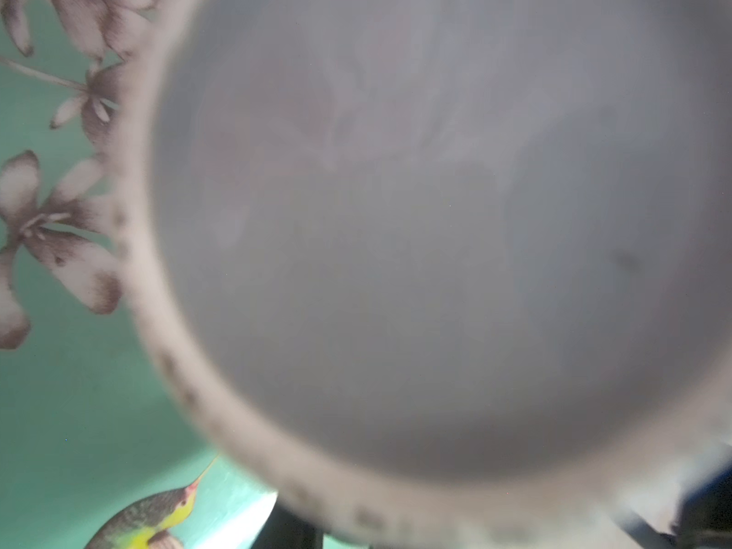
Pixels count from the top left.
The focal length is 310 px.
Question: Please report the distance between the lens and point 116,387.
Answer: 10 centimeters

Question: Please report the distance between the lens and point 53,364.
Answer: 9 centimeters

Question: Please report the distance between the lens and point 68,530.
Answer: 9 centimeters

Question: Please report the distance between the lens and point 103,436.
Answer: 9 centimeters

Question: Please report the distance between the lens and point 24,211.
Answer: 9 centimeters

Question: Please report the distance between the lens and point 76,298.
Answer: 9 centimeters

